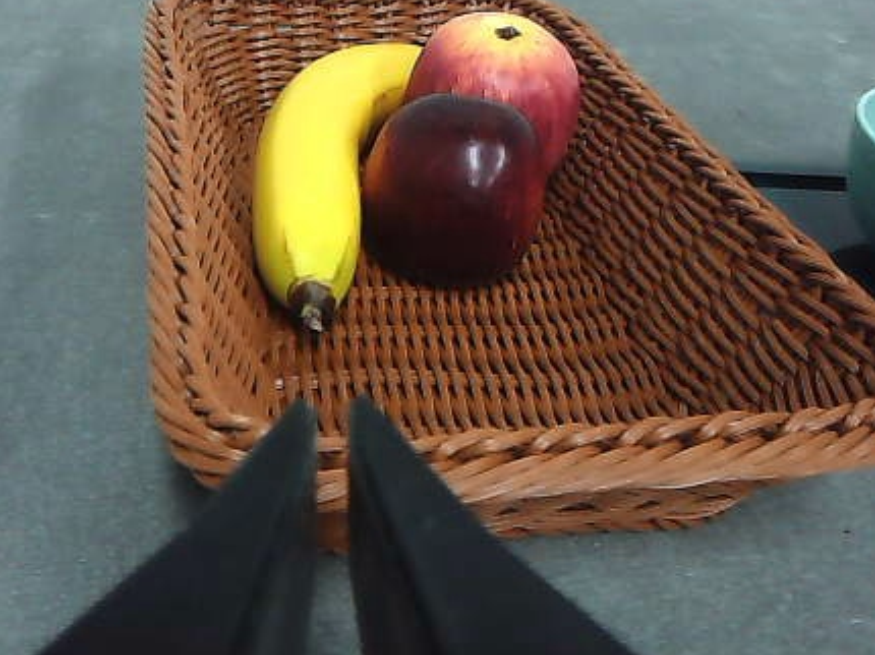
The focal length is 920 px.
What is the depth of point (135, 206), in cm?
37.4
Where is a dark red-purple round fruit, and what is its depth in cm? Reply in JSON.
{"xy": [456, 188], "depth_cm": 30.3}
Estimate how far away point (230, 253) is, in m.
0.291
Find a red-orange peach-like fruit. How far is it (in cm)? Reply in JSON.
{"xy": [495, 72], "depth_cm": 34.2}
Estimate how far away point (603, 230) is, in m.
0.346
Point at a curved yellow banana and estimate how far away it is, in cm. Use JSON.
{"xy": [316, 175], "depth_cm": 31.4}
